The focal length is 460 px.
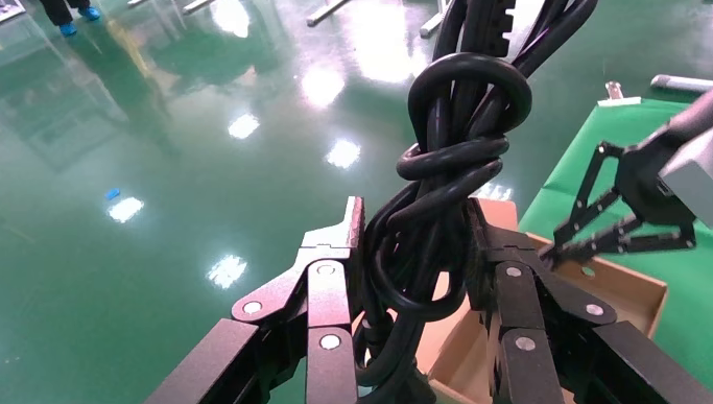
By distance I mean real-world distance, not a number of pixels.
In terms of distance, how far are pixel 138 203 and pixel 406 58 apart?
1.729m

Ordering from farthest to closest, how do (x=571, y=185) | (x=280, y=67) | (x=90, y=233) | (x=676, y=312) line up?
(x=280, y=67) > (x=90, y=233) > (x=571, y=185) > (x=676, y=312)

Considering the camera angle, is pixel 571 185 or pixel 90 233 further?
pixel 90 233

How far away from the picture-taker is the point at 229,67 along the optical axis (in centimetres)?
325.9

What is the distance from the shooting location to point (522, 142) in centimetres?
202.3

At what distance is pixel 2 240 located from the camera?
2.309 metres

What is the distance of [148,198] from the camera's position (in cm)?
233.3

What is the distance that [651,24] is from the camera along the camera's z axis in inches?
95.69

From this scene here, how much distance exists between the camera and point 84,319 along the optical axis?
182.6 centimetres

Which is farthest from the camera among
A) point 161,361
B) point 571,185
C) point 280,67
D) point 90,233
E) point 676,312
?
point 280,67

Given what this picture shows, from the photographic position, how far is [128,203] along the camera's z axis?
2338 millimetres

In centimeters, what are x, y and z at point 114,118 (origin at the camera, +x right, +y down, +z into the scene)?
(-155.2, -53.7, 303.0)

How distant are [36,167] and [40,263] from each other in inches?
36.50

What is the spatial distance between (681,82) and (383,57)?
1651mm

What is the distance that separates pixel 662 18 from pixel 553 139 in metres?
1.231

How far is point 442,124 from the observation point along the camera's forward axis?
0.135 m

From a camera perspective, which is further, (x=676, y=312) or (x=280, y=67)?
(x=280, y=67)

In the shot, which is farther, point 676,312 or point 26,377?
point 26,377

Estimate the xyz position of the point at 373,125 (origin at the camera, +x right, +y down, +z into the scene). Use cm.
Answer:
(9.2, -40.0, 240.0)

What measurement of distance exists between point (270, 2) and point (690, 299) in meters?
4.160

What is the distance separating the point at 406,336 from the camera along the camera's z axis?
6.05 inches

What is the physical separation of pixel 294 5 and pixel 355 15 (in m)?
0.689

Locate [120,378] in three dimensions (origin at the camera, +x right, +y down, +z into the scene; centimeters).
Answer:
(-80.5, 60.6, 159.3)
